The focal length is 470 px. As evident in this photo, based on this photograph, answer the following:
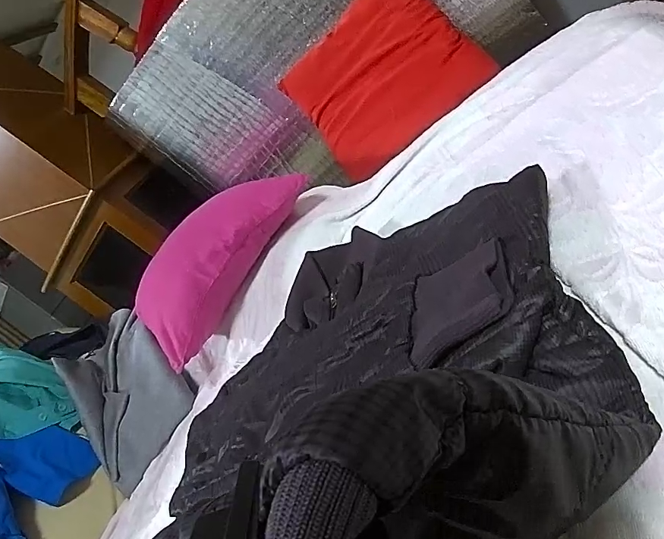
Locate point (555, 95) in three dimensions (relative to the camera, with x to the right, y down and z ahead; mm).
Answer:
(270, -219, 492)

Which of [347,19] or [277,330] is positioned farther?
[347,19]

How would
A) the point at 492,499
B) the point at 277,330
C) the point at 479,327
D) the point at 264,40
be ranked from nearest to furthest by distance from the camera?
the point at 492,499, the point at 479,327, the point at 277,330, the point at 264,40

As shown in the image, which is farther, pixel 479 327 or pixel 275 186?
pixel 275 186

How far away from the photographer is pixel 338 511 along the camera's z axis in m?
0.076

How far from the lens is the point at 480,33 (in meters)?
0.928

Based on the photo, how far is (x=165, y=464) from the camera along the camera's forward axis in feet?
2.401

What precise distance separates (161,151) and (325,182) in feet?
1.486

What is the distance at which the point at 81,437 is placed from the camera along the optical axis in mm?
845

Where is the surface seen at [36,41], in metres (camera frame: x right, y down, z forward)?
(-2.316, -2.030, 2.965)

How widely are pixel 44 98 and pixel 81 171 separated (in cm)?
32.1

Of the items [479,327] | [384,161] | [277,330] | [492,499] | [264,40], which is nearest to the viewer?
[492,499]

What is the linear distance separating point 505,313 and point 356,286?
0.282 m

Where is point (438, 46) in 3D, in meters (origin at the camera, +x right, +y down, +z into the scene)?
(0.212, -0.438, 0.819)

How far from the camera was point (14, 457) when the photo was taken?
2.420 ft

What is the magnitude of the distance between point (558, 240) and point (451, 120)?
0.445 metres

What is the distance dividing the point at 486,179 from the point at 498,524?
448 mm

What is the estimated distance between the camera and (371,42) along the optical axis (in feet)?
2.947

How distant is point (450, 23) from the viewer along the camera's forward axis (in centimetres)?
82.9

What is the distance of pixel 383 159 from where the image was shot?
2.884 feet

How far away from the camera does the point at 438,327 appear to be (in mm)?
314

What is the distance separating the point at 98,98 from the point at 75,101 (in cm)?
7.7
